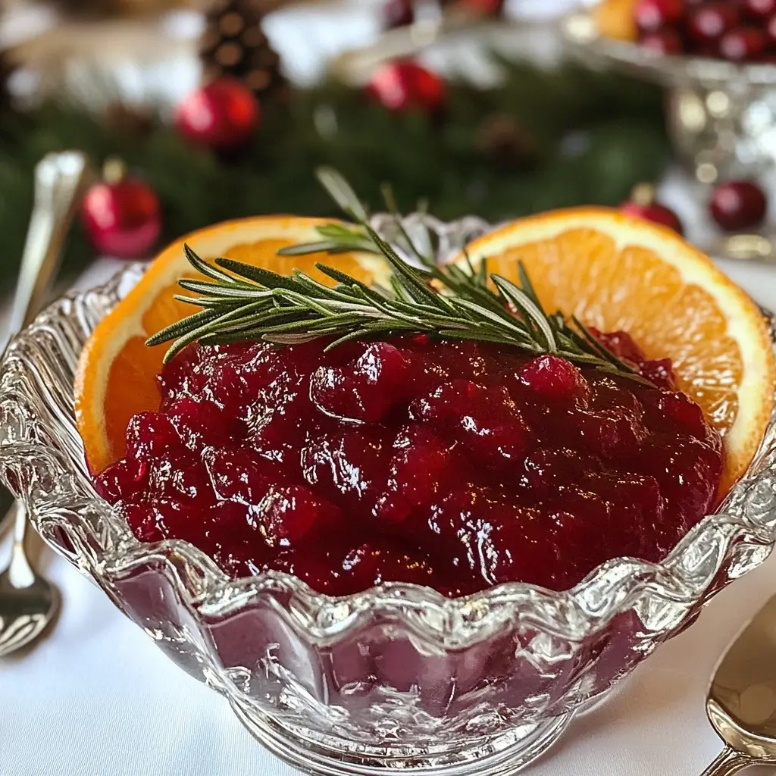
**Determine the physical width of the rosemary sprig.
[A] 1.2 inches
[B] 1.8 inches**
A

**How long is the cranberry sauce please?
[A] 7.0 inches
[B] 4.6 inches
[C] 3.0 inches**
B

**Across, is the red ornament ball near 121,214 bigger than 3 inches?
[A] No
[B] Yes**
A

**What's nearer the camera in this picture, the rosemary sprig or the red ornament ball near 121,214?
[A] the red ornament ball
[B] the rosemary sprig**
B

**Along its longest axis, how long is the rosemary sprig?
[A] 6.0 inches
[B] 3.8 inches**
B

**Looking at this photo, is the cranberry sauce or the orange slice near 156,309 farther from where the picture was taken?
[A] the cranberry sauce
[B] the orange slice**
B

